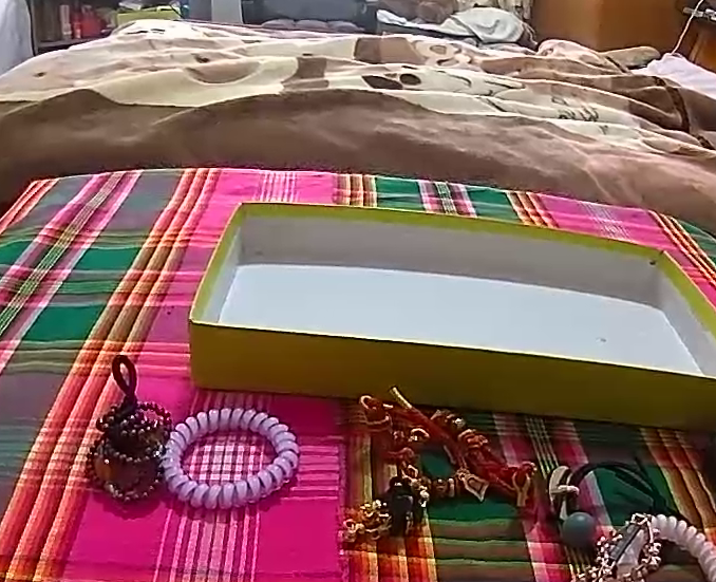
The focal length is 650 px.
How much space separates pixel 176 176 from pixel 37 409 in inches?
12.09

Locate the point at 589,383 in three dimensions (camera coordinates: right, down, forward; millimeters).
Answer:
(104, 37, 276)

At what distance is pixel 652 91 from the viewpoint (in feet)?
4.57

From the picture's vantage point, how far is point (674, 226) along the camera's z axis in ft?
1.80

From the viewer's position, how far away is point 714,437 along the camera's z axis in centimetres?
26.4

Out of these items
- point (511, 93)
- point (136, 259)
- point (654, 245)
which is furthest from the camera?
point (511, 93)

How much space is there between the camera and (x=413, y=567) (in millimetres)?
206

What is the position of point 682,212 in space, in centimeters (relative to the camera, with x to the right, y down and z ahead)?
(49.6, -14.2, 90.8)

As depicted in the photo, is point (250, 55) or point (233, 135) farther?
point (250, 55)

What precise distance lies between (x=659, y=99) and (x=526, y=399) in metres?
1.38

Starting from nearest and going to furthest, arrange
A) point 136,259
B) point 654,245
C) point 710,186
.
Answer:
point 136,259
point 654,245
point 710,186

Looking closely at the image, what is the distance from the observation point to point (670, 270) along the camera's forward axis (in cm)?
39.2

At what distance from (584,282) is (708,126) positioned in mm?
1237

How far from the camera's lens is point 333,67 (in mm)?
1246

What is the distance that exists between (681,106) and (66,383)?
4.959 feet

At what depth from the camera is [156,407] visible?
9.79 inches

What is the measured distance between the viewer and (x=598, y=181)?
903mm

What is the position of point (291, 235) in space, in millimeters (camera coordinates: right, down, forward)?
(-40, -35, 403)

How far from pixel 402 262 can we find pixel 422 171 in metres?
0.48

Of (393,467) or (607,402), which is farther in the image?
(607,402)

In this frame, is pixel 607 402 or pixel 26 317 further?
pixel 26 317

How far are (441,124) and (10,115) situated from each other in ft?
2.08

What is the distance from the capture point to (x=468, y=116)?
41.41 inches
